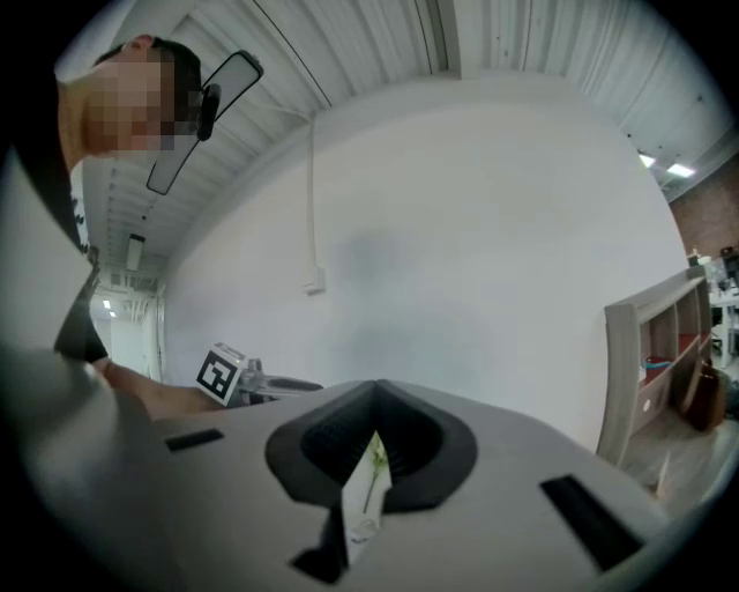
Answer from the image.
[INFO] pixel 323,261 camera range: 67 cm.
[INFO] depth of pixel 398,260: 57 cm.
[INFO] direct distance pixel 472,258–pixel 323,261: 53 cm.
